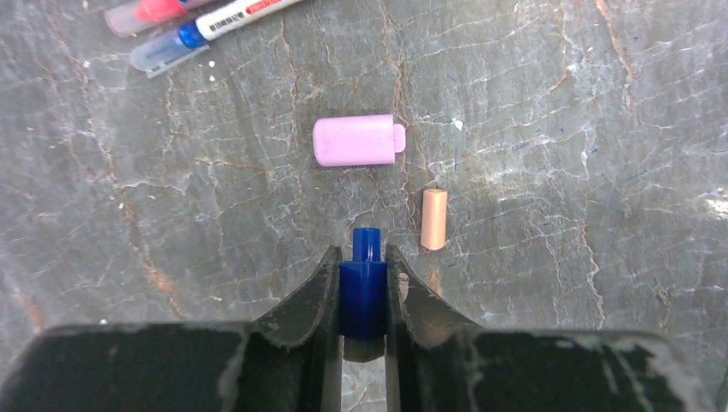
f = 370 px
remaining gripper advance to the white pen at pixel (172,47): 10.1 cm
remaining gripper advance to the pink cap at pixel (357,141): 5.6 cm
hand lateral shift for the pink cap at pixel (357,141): Left 0.3 cm
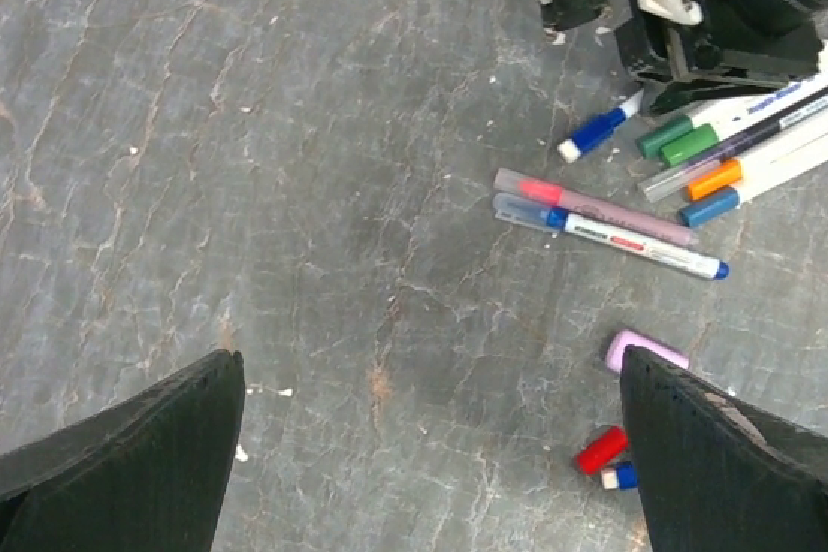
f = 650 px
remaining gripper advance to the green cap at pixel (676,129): 21.4 cm
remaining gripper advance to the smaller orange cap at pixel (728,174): 19.0 cm
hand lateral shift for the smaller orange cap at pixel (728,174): Right 16.4 cm
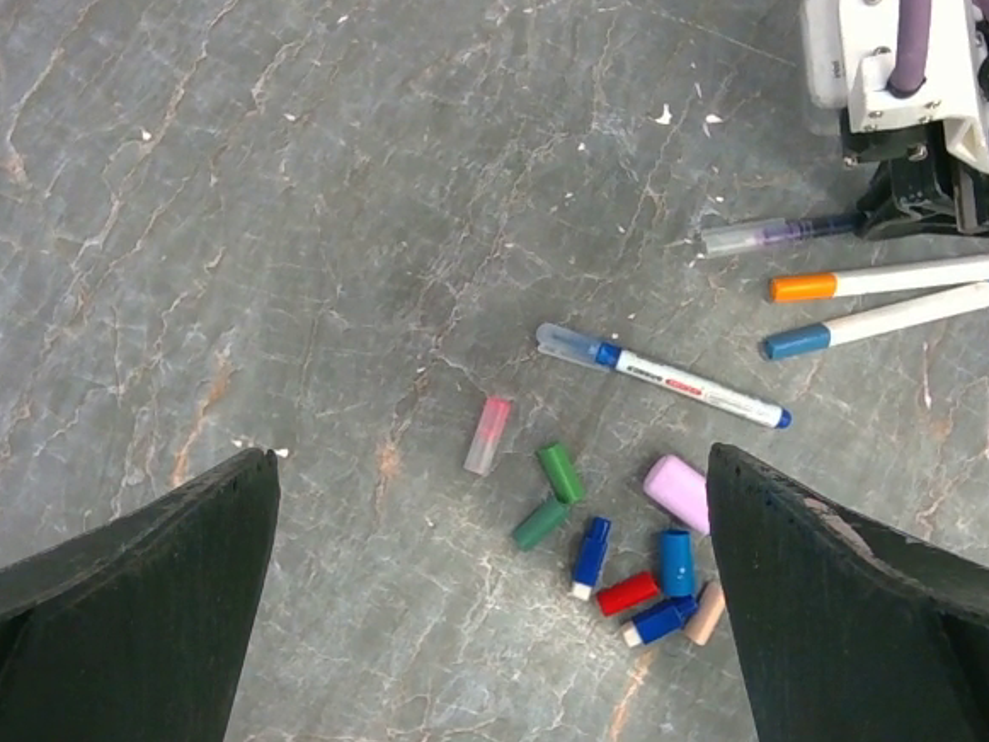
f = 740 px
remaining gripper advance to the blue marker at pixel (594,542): 8.7 cm
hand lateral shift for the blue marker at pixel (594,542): Right 5.1 cm
